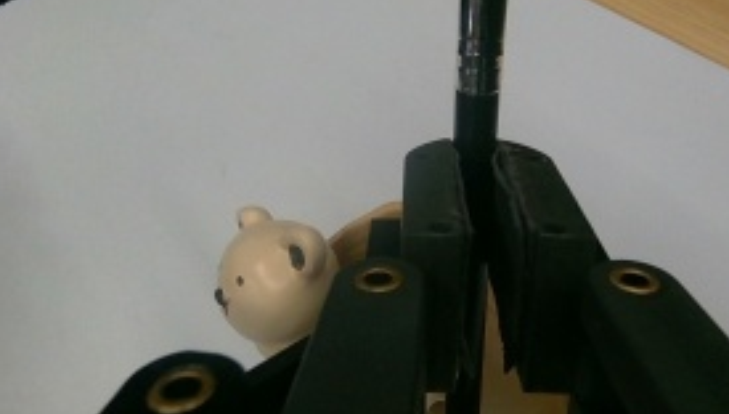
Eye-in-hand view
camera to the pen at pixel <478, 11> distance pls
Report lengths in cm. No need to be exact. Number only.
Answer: 9
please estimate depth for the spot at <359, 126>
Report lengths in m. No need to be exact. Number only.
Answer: 0.28
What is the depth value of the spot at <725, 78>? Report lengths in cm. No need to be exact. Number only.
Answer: 25
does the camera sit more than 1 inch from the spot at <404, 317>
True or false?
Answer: True.
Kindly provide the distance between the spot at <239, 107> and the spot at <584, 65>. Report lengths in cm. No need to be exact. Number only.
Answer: 18
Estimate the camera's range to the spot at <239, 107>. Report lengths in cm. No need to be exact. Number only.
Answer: 30
